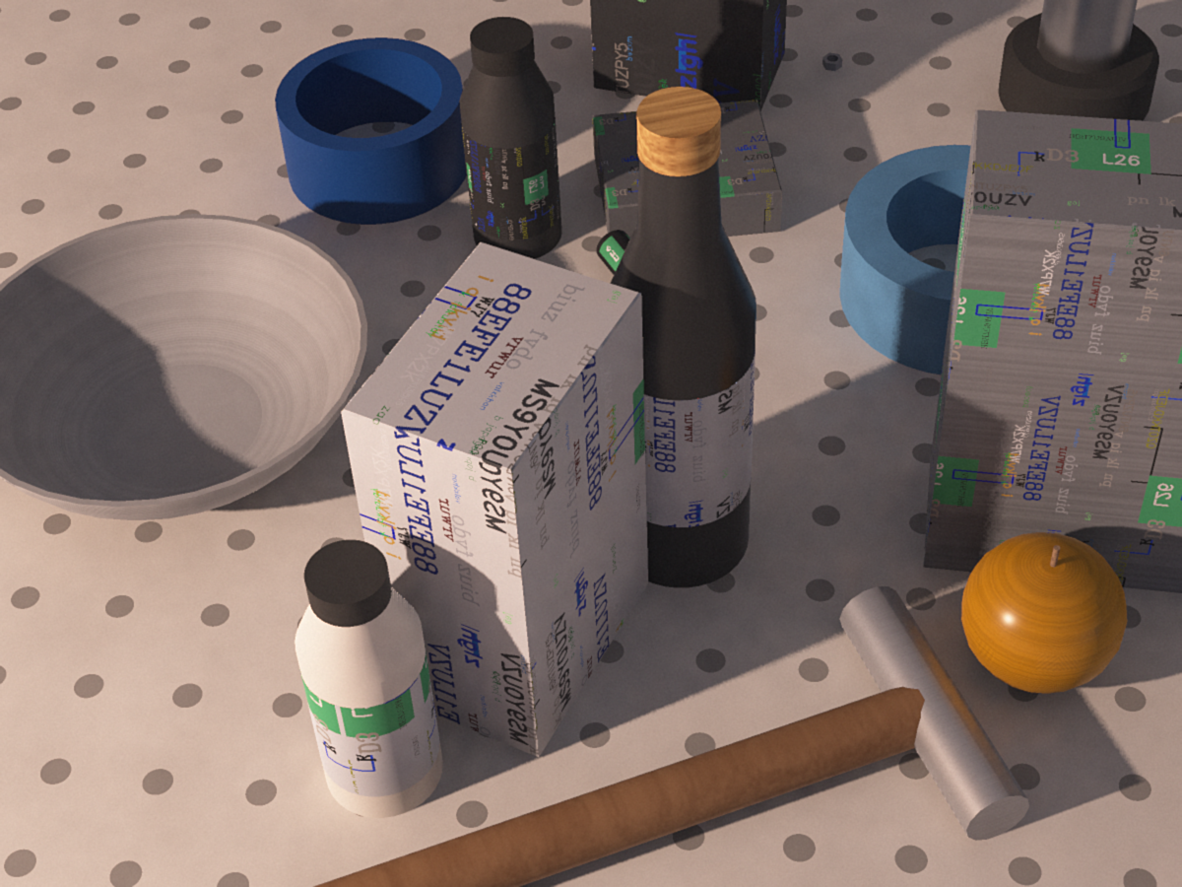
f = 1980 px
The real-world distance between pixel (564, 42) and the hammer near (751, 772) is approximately 51.9cm.
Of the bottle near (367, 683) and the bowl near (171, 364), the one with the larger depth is the bowl.
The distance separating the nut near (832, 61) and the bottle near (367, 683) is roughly 53.9cm.
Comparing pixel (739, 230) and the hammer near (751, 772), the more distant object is pixel (739, 230).
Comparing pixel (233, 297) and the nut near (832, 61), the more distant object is the nut near (832, 61).
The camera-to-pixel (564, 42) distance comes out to 113.3cm.
